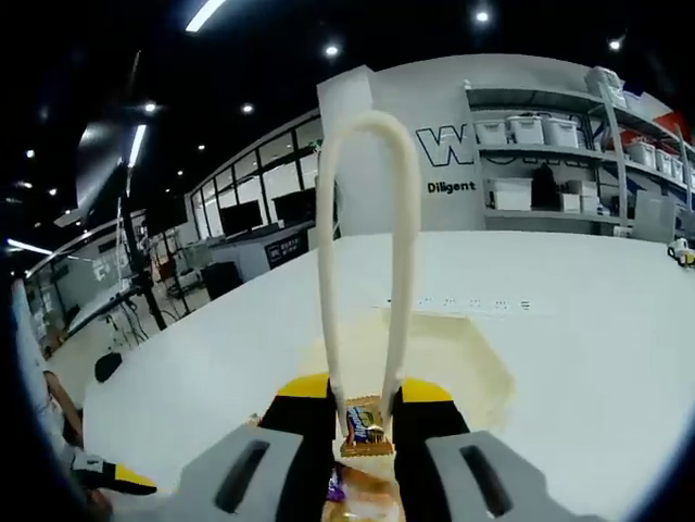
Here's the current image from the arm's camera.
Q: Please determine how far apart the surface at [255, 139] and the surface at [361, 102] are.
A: Looks like 2.41m.
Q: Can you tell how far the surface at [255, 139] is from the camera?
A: It's about 3.35m away.
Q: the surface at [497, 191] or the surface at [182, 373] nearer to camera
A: Should be the surface at [182, 373].
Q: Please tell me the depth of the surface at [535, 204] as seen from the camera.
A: Approximately 1.62m.
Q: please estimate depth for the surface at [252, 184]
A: Close to 3.87m.
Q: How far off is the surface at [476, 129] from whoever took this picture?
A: About 1.47m from the camera.
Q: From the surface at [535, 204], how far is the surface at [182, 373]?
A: Somewhere around 2.50m.
